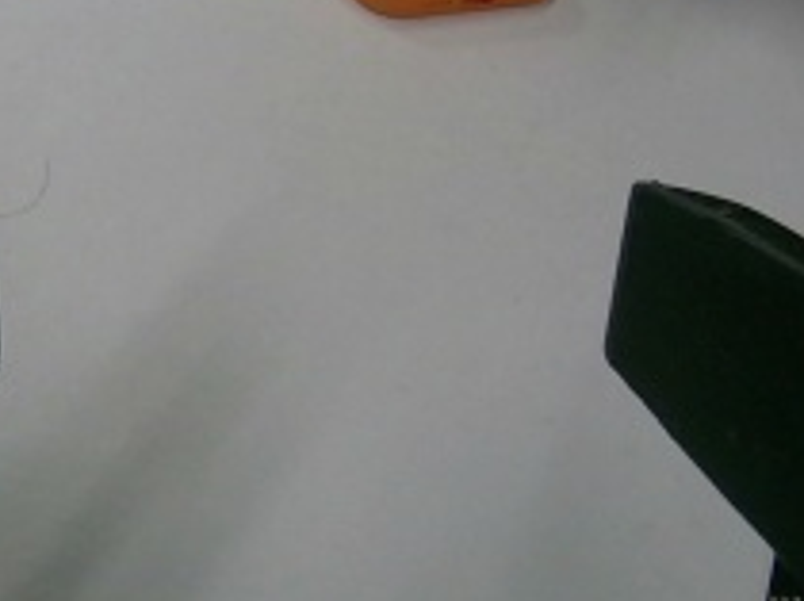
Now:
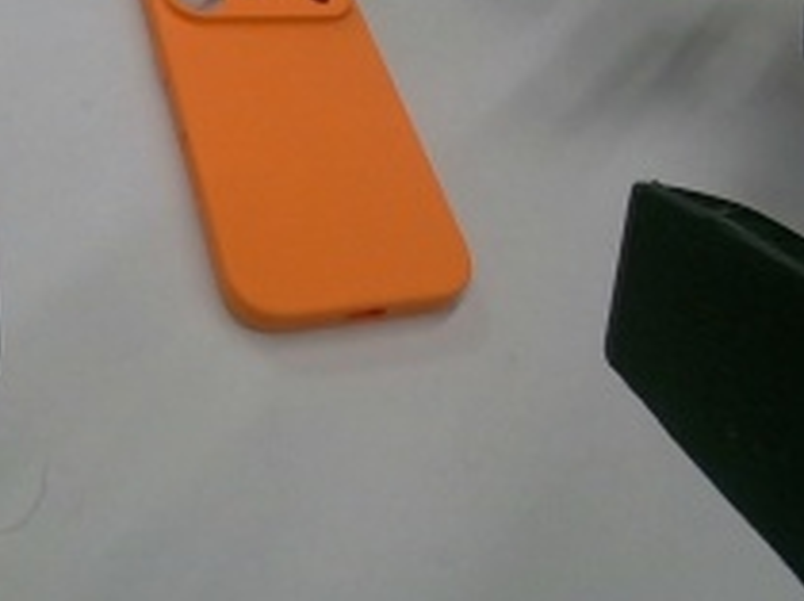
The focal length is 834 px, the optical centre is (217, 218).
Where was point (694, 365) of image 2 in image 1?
on the gripper
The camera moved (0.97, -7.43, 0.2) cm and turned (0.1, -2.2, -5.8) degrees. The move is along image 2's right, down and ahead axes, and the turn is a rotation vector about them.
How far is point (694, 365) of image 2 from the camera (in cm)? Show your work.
Match in image 1: it moves with the camera, so can't triangulate
Estimated depth ~ 8.9 cm
